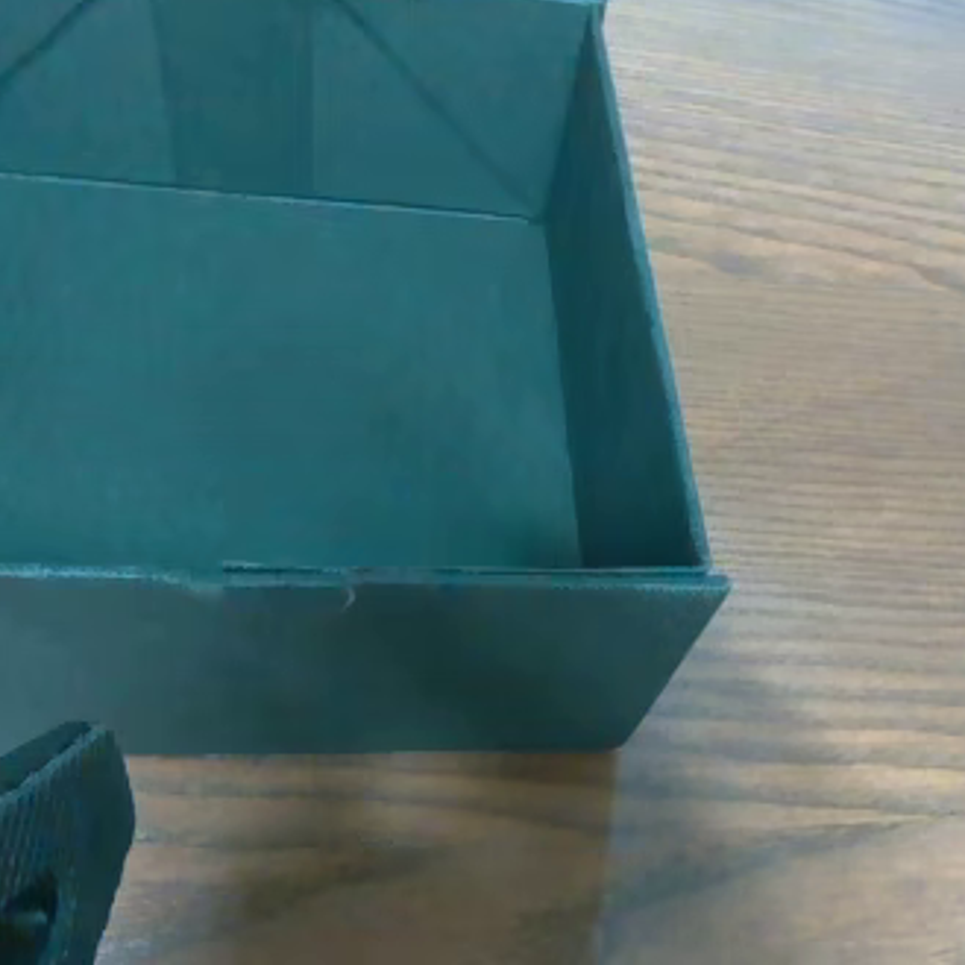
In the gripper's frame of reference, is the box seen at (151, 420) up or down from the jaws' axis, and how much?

down by 1.2 inches

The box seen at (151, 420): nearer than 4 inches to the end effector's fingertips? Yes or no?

no

